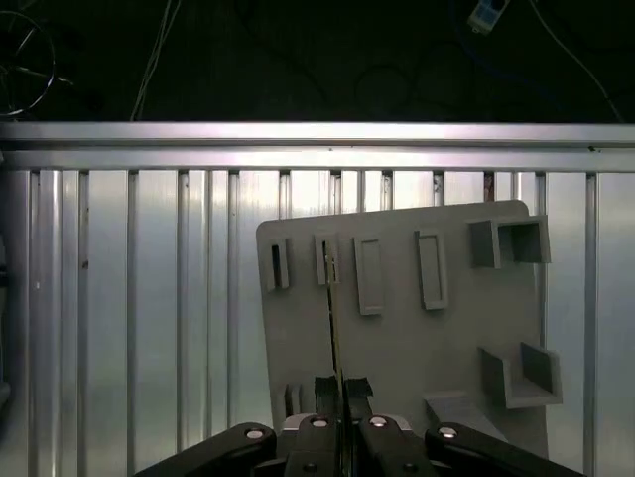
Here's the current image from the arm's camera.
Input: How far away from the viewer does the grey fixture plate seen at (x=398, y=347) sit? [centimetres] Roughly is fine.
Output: 30 centimetres.
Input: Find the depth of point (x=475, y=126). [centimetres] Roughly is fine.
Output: 30 centimetres.
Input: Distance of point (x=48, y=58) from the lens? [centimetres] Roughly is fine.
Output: 114 centimetres.
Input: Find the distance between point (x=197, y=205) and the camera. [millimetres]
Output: 308 millimetres.
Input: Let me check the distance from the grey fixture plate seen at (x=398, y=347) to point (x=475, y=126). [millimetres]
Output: 180 millimetres.
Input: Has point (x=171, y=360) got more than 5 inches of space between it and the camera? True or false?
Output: True.
